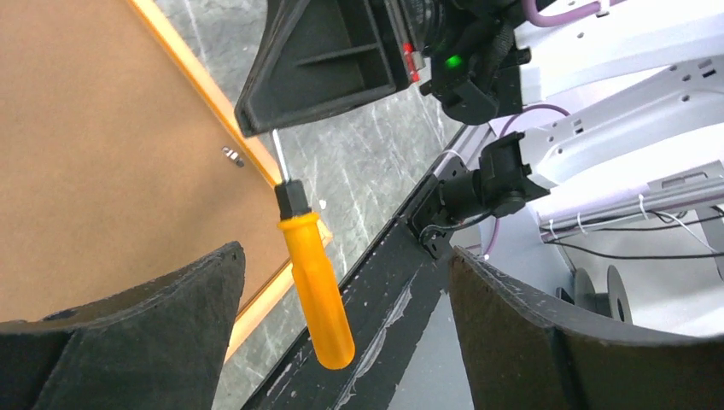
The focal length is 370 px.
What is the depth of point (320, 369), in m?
0.337
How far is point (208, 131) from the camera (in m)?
0.319
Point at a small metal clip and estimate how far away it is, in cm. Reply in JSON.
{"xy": [231, 155], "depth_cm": 32.5}
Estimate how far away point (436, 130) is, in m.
0.607
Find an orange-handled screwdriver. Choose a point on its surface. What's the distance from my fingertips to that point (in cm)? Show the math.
Where the fingertips would meet: pixel (345, 250), depth ≈ 14.9 cm
Orange-handled screwdriver: pixel (315, 285), depth ≈ 16.2 cm
Forward = object depth − fingertip depth = 16.2 − 14.9 = 1.3 cm
Right of the fingertips ≈ -1.4 cm
Down from the fingertips ≈ 1.7 cm
Distance = √(forward² + right² + down²) = √(1.3² + (-1.4)² + 1.7²) = 2.6 cm
